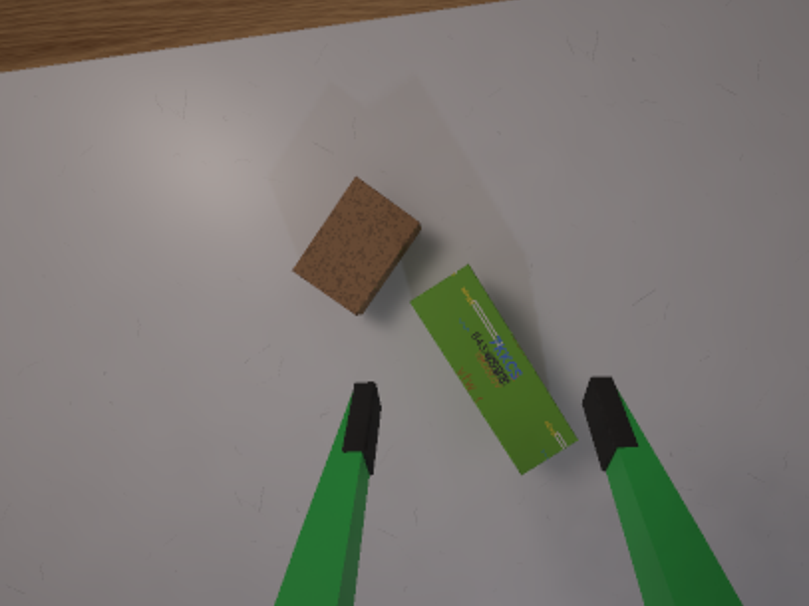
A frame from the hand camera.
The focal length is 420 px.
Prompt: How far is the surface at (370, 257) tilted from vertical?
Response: 90°.

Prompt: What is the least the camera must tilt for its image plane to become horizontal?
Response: 3°.

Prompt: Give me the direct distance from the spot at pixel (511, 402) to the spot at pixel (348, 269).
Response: 134 millimetres.

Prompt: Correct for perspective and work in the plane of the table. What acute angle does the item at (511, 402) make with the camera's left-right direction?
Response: 57°.

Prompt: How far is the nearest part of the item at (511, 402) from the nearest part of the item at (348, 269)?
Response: 24 millimetres.

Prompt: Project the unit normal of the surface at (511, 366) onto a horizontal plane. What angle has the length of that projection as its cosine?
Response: 90°.

